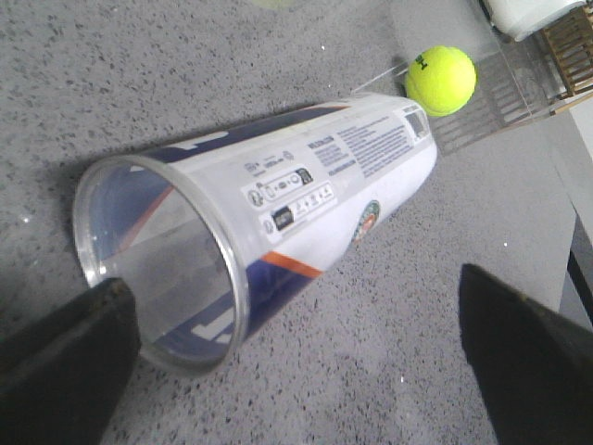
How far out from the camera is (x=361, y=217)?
7.46 inches

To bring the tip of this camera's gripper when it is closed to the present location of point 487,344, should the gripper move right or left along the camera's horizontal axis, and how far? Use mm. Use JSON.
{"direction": "right", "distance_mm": 45}

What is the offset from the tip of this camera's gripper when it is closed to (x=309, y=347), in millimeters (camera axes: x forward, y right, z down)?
(119, 7, 41)

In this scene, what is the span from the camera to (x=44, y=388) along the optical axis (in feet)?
0.260

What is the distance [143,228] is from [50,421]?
0.354ft

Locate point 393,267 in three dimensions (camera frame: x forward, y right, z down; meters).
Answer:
(0.328, 0.069, 0.046)

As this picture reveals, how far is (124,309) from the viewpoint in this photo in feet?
0.362

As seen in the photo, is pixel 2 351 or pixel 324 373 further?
pixel 324 373

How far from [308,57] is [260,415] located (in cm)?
23.6

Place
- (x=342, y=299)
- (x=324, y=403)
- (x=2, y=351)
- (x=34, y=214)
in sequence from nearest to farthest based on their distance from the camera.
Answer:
(x=2, y=351) < (x=34, y=214) < (x=324, y=403) < (x=342, y=299)

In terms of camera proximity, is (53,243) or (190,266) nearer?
(53,243)

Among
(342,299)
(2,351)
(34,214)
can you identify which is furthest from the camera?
(342,299)

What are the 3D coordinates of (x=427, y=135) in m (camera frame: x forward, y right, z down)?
(0.273, 0.078, -0.040)

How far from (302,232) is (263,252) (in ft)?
0.072

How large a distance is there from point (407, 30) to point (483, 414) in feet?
1.275

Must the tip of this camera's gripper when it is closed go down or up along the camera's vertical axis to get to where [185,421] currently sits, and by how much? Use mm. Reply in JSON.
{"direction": "down", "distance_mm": 49}

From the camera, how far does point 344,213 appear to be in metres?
0.177

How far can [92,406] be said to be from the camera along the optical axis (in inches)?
3.77

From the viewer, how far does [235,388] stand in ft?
0.637

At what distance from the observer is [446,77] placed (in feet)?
1.361

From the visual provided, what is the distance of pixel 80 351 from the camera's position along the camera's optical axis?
91 millimetres

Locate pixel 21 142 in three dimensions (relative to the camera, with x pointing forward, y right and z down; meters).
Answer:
(0.159, -0.095, -0.021)

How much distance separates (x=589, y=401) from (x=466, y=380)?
31.9 cm

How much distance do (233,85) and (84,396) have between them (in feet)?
0.632

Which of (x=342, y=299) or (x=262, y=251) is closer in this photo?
(x=262, y=251)

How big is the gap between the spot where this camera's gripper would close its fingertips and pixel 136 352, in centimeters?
4.1

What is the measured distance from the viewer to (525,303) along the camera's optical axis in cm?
9.4
